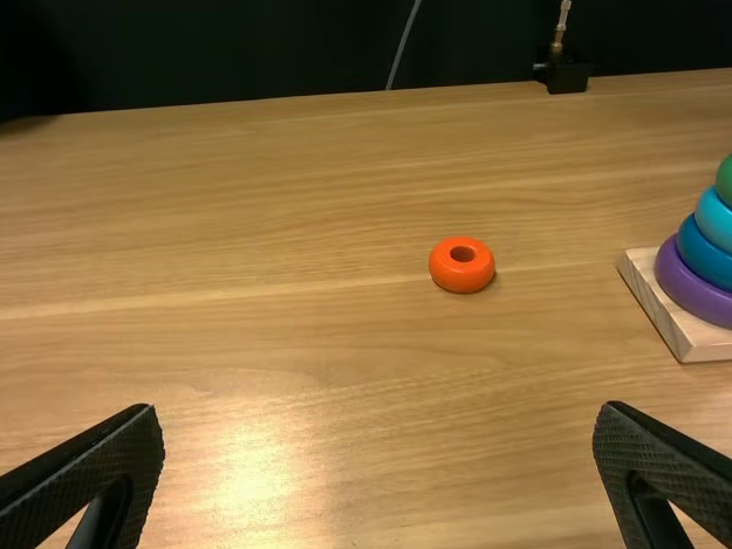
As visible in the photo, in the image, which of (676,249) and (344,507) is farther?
(676,249)

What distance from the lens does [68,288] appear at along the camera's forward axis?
0.325 metres

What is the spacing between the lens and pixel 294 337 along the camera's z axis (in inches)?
11.05

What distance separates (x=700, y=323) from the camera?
0.809ft

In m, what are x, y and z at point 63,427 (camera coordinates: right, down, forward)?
(-0.159, 0.081, 0.242)

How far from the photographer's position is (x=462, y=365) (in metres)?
0.259

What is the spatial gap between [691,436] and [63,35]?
700mm

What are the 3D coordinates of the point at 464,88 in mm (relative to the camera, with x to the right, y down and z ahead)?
(124, -234, 570)

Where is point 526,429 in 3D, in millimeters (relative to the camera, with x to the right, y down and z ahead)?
(81, 78, 228)

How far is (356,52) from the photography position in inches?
22.61

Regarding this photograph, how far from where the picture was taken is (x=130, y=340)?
0.937 feet

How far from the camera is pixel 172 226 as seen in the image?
376 millimetres

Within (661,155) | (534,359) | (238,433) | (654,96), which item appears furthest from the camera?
(654,96)

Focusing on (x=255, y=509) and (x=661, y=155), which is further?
(x=661, y=155)

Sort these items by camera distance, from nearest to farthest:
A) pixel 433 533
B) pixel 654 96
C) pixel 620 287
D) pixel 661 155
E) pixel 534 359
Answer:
pixel 433 533 < pixel 534 359 < pixel 620 287 < pixel 661 155 < pixel 654 96

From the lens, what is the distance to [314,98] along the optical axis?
0.569 m

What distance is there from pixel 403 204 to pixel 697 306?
21.8cm

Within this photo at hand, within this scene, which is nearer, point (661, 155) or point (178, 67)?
point (661, 155)

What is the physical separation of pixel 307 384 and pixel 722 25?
732mm

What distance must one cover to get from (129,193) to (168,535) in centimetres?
31.5

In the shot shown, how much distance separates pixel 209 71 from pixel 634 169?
19.49 inches

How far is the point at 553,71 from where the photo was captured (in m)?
0.535

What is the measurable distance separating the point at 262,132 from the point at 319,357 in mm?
321
